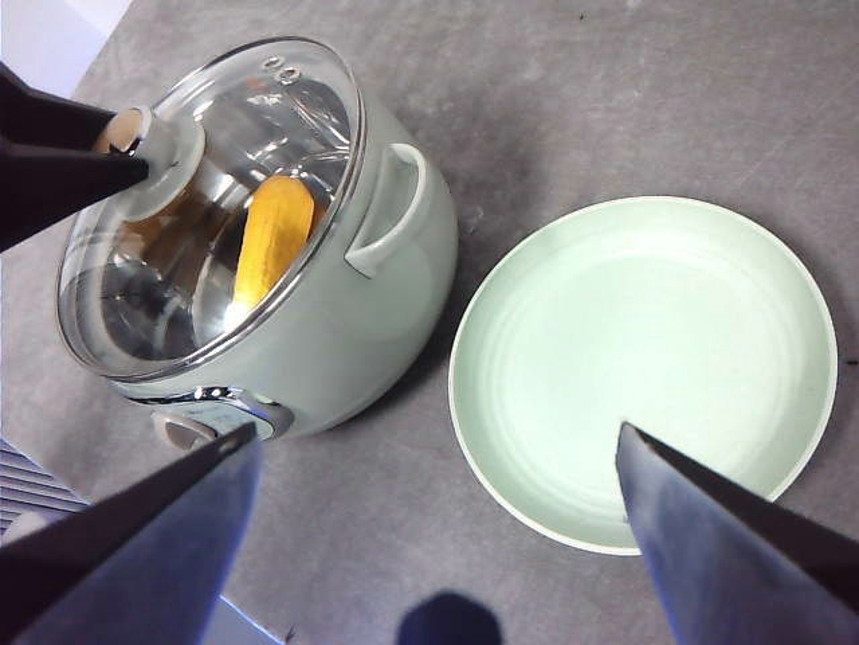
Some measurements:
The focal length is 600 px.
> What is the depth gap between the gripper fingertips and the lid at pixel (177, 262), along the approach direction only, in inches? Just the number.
12.5
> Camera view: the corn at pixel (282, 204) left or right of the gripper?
left
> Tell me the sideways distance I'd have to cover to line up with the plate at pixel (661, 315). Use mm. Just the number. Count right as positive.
127
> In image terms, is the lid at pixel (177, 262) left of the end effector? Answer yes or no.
Yes.
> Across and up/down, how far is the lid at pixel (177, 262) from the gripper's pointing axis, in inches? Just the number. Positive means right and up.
[-7.6, -1.9]
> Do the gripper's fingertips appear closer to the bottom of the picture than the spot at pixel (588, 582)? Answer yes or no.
No.
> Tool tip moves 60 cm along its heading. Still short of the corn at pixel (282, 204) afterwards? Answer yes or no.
No.
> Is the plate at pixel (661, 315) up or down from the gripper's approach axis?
down
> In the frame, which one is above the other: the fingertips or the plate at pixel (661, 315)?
The plate at pixel (661, 315).
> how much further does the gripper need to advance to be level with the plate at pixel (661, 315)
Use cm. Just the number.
20.9
